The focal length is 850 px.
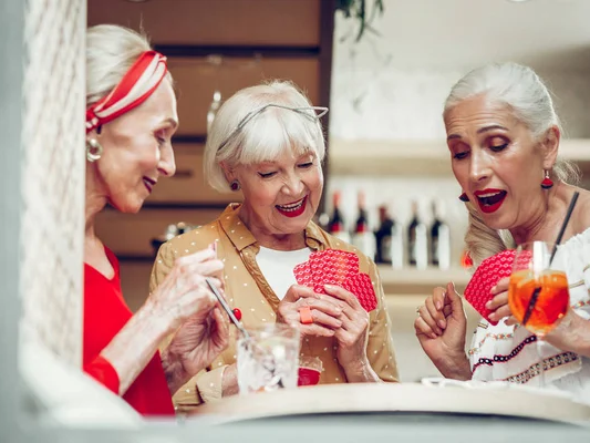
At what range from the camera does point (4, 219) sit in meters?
0.80

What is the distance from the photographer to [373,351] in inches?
86.3

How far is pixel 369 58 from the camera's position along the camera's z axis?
177 inches

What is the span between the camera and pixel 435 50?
4430 mm

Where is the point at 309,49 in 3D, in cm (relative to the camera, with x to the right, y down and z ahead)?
(5, -64, 316)

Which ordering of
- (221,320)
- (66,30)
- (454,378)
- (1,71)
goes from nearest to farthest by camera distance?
1. (1,71)
2. (66,30)
3. (221,320)
4. (454,378)

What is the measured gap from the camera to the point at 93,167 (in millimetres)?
1485

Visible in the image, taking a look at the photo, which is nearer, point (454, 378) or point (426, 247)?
point (454, 378)

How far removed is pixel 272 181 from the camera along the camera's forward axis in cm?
218

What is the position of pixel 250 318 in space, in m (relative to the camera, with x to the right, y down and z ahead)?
(-0.11, 0.24, 2.12)

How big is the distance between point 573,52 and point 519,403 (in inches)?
149

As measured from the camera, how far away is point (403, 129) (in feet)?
15.2

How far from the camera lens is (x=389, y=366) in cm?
220

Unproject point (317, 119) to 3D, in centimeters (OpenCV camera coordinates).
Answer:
(6, -28, 230)

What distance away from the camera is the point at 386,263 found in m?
4.34

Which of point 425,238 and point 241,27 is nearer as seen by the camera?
point 241,27

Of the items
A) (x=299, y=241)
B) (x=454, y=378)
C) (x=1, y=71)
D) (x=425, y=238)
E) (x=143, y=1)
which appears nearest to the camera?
(x=1, y=71)

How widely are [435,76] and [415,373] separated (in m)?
1.62

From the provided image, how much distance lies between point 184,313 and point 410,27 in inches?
119

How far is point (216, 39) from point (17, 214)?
8.20 ft

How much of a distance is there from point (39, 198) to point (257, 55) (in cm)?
239

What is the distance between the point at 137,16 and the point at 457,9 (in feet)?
5.22

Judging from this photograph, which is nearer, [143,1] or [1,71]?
[1,71]
